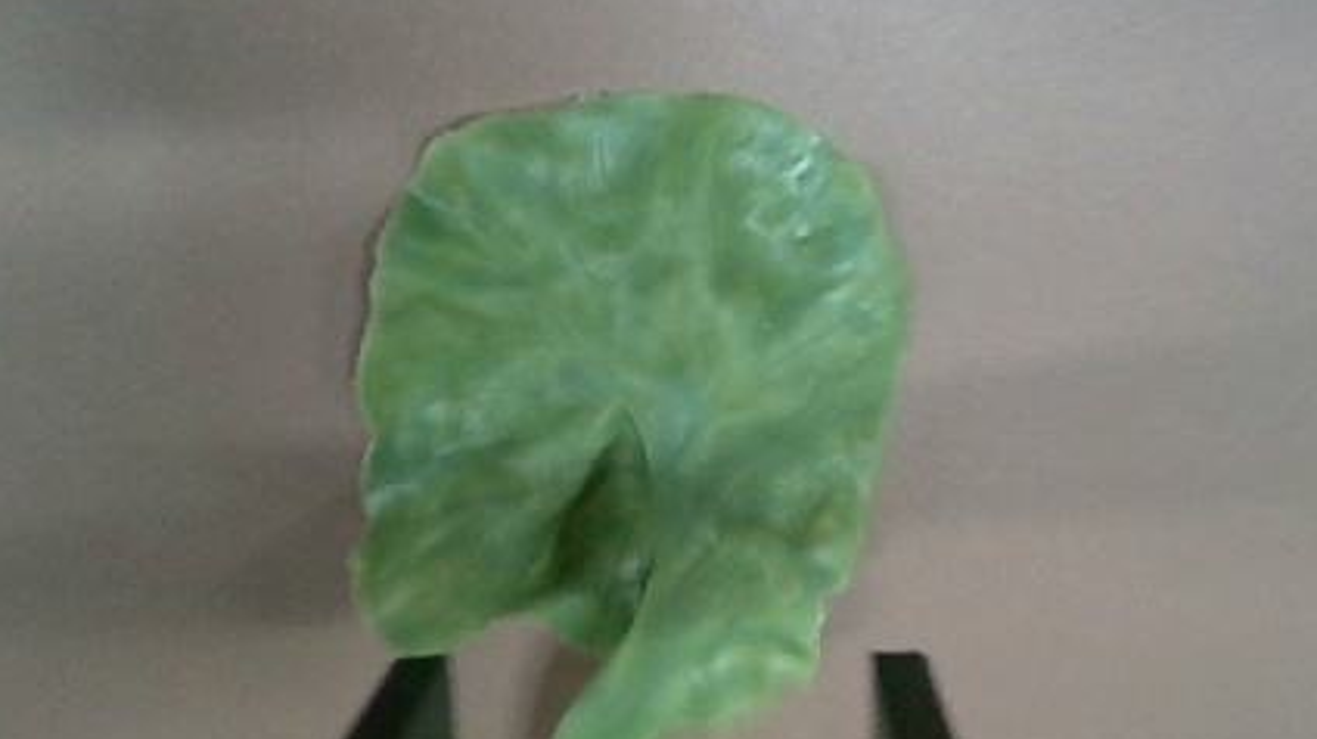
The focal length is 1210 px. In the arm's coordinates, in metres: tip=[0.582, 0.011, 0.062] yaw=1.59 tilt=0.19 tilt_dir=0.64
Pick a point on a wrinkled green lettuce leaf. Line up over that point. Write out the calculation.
Wrinkled green lettuce leaf: pixel (632, 346)
Where the gripper would land: (648, 570)
Offset right in the picture ≈ -0.001 m
Offset up in the picture ≈ 0.037 m
Picture right, in the arm's axes = (cos(yaw), sin(yaw)) = (cos(1.59), sin(1.59)) = (-0.019, 1.000)
Picture up, in the arm's axes = (-sin(yaw), cos(yaw)) = (-1.000, -0.019)
Move = offset right * picture right + offset up * picture up = -0.001 * (-0.019, 1.000) + 0.037 * (-1.000, -0.019) = (-0.037, -0.002) m
Goal = tip + move = (0.582, 0.011) + (-0.037, -0.002) = (0.545, 0.009) m
Length of the move = sqrt((-0.037)^2 + (-0.002)^2) = 0.037 m
Already lined up (within 0.02 m)? 0.037 >= 0.02, so no
